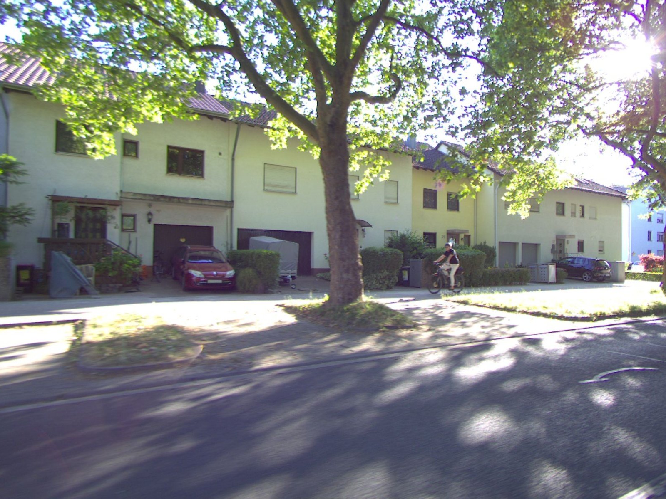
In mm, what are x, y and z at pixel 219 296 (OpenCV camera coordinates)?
(-3332, 1338, 12166)

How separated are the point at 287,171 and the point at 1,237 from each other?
11793mm

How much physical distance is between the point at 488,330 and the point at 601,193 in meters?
34.1

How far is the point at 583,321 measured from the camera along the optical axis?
29.2 ft

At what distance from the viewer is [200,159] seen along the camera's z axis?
60.2 ft

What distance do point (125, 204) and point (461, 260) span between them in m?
13.6

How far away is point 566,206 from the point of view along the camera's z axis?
32.0 meters

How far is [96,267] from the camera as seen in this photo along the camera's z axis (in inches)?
538

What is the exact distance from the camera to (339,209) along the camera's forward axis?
8575 millimetres

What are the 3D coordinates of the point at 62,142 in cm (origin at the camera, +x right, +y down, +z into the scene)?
(-950, -362, 1462)

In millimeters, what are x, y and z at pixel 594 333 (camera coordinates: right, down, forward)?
(4953, 1535, 7659)

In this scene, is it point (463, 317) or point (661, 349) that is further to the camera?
point (463, 317)

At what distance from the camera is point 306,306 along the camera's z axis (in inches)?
368

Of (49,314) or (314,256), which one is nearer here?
(49,314)

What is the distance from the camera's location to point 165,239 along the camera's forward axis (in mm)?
17898

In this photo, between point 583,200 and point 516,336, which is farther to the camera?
point 583,200

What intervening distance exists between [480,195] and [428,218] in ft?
15.1

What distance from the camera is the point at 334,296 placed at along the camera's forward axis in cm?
863

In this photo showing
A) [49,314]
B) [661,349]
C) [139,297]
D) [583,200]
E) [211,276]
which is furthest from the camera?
[583,200]

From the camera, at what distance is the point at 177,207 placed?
58.2ft

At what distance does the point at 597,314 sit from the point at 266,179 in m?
14.7

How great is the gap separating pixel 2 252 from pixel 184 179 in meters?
7.78

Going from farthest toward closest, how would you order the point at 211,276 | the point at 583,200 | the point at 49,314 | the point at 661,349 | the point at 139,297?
the point at 583,200
the point at 211,276
the point at 139,297
the point at 49,314
the point at 661,349
